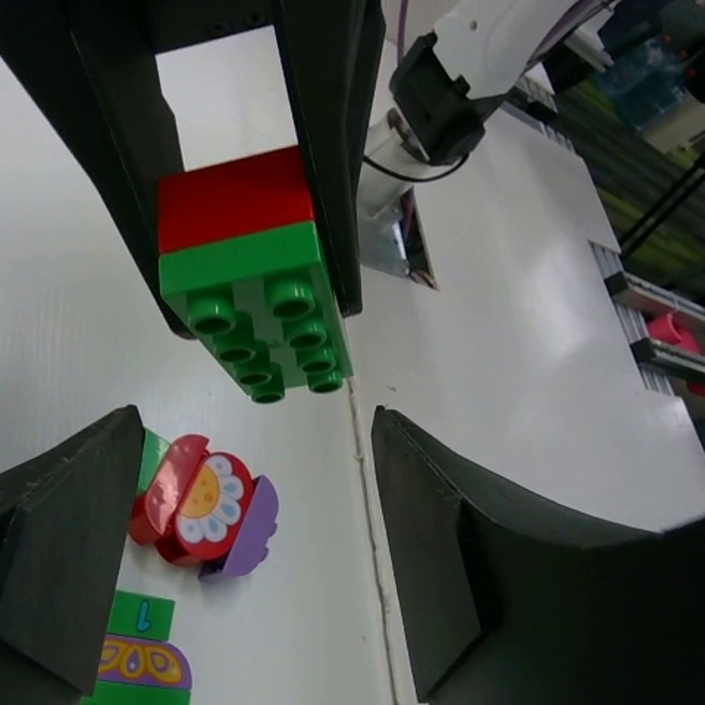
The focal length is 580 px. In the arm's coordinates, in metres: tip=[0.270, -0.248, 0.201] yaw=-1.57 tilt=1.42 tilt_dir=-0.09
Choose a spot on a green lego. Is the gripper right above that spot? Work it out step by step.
Green lego: at (253, 294)
Going straight down, the gripper lands at: (80, 557)
Error right in the picture ~ -0.021 m (measured parallel to the ground, though from here the point appears right of the landing spot)
Error up in the picture ~ 0.007 m
Picture right, in the arm's axes = (cos(yaw), sin(yaw)) = (cos(-1.57), sin(-1.57)) = (0.001, -1.000)
Picture up, in the arm's axes = (-sin(yaw), cos(yaw)) = (1.000, 0.001)
Move = error right * picture right + error up * picture up = -0.021 * (0.001, -1.000) + 0.007 * (1.000, 0.001) = (0.007, 0.021) m
Goal = tip + move = (0.270, -0.248) + (0.007, 0.021) = (0.277, -0.227) m
Distance to move = sqrt(0.007**2 + 0.021**2) = 0.022 m
Lined up (within 0.02 m)? 0.022 >= 0.02, so no
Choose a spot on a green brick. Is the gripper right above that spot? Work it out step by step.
Green brick: at (138, 616)
Going straight down, the gripper lands at: (80, 557)
Error right in the picture ~ 0.026 m
Error up in the picture ~ -0.030 m
Picture right, in the arm's axes = (cos(yaw), sin(yaw)) = (cos(-1.57), sin(-1.57)) = (0.001, -1.000)
Picture up, in the arm's axes = (-sin(yaw), cos(yaw)) = (1.000, 0.001)
Move = error right * picture right + error up * picture up = 0.026 * (0.001, -1.000) + (-0.030) * (1.000, 0.001) = (-0.030, -0.026) m
Goal = tip + move = (0.270, -0.248) + (-0.030, -0.026) = (0.240, -0.274) m
Distance to move = sqrt((-0.030)**2 + (-0.026)**2) = 0.040 m
Lined up (within 0.02 m)? 0.040 >= 0.02, so no
